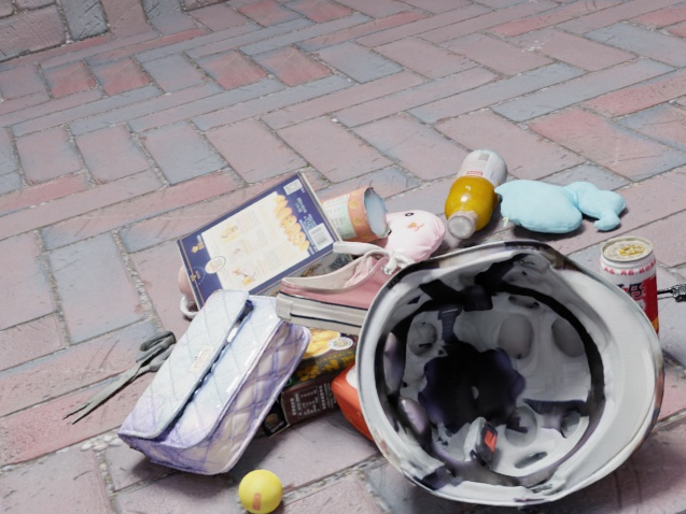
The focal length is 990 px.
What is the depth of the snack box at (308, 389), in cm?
106.1
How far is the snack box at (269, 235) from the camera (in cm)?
117.6
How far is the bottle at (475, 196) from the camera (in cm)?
135.1
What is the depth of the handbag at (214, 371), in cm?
100.3
